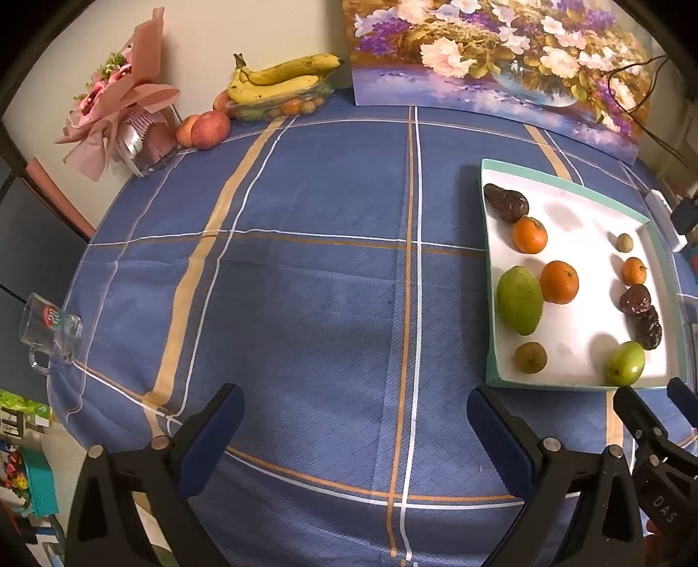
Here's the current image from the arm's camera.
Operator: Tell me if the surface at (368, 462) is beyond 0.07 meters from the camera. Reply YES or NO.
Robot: YES
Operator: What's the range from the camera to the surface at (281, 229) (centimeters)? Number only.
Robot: 26.0
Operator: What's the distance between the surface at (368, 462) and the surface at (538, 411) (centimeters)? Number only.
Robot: 13.7
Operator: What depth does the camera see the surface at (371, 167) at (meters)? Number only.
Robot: 0.280
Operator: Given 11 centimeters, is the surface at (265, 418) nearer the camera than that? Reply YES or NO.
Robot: NO
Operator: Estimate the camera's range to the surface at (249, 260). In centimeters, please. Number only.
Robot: 25.0
